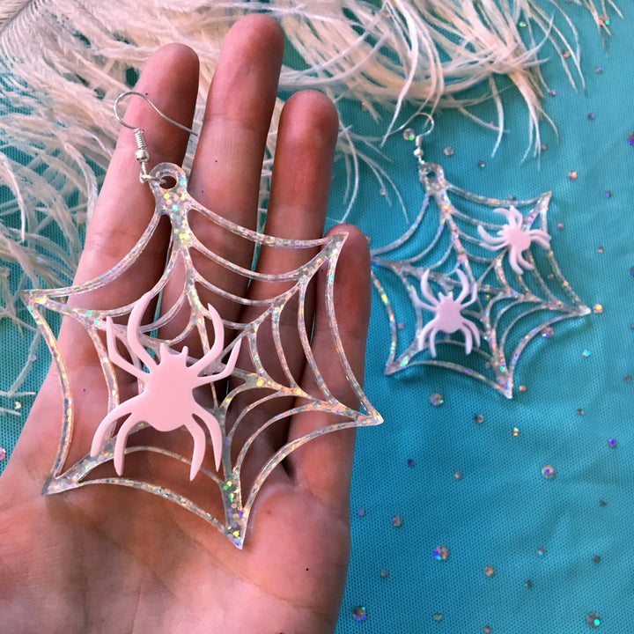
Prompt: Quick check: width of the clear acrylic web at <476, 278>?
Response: 7.7 centimetres

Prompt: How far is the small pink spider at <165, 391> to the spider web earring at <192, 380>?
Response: 0.7 centimetres

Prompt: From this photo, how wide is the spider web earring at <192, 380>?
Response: 7.7 centimetres

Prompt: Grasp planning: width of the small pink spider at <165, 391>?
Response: 2.9 centimetres

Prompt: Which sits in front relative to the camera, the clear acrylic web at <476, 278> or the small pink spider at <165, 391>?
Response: the small pink spider

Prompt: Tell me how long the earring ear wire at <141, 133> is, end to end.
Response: 2.2 centimetres

